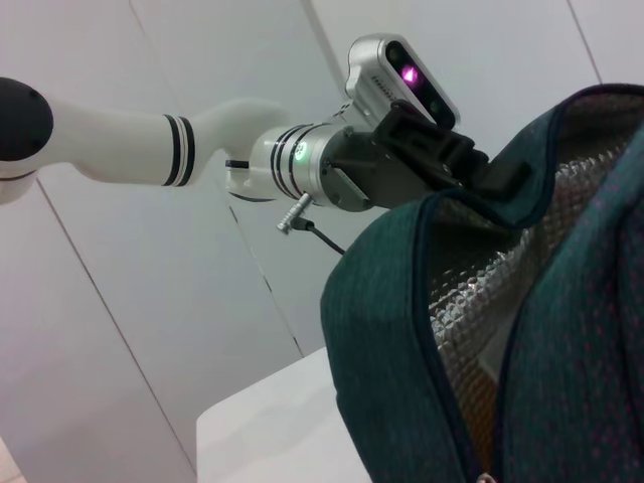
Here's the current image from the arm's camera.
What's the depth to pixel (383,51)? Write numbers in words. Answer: forty-two centimetres
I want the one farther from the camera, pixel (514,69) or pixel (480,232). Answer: pixel (514,69)
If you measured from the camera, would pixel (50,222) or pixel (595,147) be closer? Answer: pixel (595,147)
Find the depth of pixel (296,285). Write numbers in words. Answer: one hundred fifty-three centimetres
